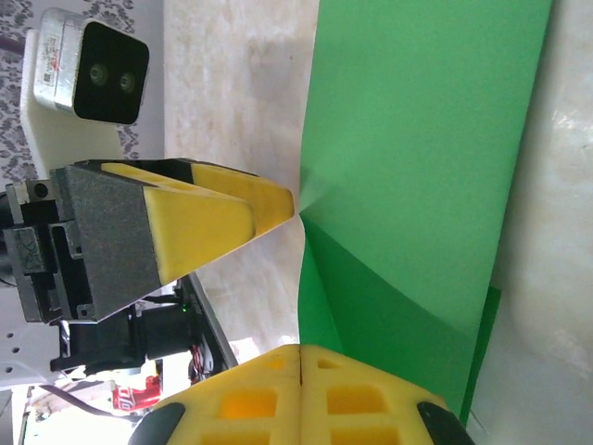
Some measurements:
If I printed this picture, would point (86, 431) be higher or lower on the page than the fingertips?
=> Lower
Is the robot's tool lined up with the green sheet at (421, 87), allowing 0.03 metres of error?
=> No
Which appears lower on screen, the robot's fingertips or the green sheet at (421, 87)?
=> The robot's fingertips
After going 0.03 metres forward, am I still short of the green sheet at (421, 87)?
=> Yes
